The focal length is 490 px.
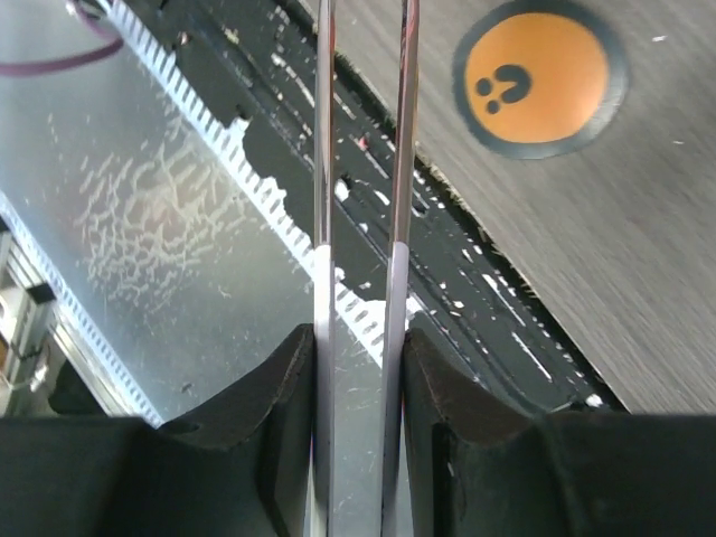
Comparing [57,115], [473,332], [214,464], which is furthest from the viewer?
[57,115]

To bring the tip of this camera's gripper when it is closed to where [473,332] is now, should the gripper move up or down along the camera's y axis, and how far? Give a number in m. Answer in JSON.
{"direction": "down", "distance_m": 0.023}

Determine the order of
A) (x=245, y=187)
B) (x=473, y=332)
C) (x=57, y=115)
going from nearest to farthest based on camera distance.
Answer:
(x=473, y=332) < (x=245, y=187) < (x=57, y=115)

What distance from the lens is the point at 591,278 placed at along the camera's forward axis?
27.3cm

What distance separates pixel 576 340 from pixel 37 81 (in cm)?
56.9

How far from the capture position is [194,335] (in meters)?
0.499

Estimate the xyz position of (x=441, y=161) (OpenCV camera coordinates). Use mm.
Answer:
(52, -66, 301)

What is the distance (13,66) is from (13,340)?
394 millimetres

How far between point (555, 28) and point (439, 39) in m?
0.064

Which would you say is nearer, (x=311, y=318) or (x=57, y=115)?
(x=311, y=318)

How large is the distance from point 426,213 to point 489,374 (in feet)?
0.387

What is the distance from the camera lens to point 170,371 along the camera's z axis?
1.793ft

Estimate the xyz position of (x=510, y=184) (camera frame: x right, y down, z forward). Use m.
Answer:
(0.090, -0.050, 0.282)

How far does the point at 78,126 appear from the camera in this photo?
494 mm

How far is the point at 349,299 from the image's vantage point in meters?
0.372

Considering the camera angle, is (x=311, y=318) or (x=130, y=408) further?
(x=130, y=408)

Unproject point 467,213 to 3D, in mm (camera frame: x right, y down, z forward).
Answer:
(69, -35, 303)

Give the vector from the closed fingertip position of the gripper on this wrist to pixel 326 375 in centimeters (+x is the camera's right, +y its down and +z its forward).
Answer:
(-0.9, 0.9, -1.9)

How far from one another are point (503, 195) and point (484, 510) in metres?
0.258

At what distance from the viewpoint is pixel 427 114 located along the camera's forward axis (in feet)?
0.973

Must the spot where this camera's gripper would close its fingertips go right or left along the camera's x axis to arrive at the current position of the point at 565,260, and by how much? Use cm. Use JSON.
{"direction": "right", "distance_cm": 12.1}

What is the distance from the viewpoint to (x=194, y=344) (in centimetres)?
50.4

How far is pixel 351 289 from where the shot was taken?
0.366 m

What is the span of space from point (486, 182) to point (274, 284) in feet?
0.661

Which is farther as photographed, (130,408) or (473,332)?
(130,408)

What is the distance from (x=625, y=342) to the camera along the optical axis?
0.897 ft

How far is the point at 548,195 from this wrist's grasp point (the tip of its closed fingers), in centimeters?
17.6
